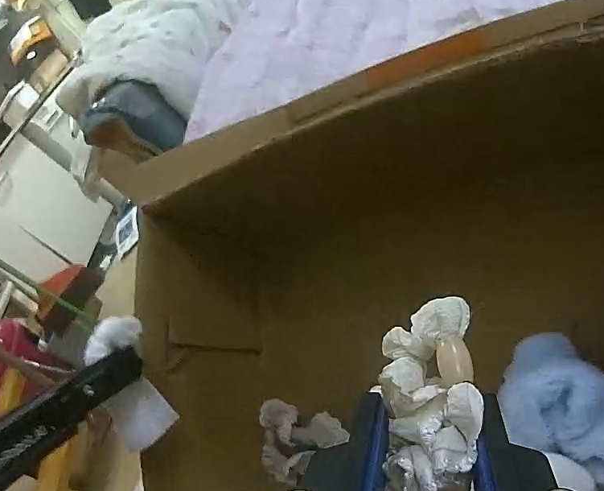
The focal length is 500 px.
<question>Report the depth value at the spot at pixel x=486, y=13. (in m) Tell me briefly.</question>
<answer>Looks like 0.441 meters.</answer>
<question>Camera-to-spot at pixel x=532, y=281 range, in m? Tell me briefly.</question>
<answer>Roughly 0.227 meters.</answer>
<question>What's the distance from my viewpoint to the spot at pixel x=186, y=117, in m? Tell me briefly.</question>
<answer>I'd say 0.648 meters.</answer>
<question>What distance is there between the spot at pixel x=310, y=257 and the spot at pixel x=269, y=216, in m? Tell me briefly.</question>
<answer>Estimated: 0.042 meters.</answer>
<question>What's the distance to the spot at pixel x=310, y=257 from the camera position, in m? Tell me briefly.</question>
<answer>Its depth is about 0.333 meters.</answer>
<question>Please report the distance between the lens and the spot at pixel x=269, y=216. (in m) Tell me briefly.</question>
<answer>Estimated at 0.313 meters.</answer>
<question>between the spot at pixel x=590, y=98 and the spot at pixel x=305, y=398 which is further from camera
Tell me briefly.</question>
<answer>That would be the spot at pixel x=305, y=398.</answer>
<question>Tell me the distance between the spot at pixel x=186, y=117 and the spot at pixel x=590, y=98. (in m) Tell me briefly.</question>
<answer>Best guess: 0.565 meters.</answer>
